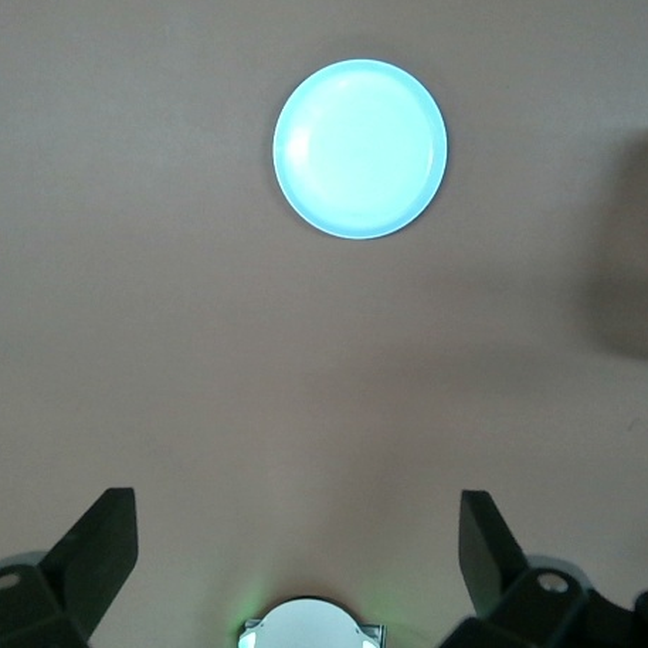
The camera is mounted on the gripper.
<question>Please work out how wide the blue plate is. Use mm.</question>
<answer>187 millimeters</answer>
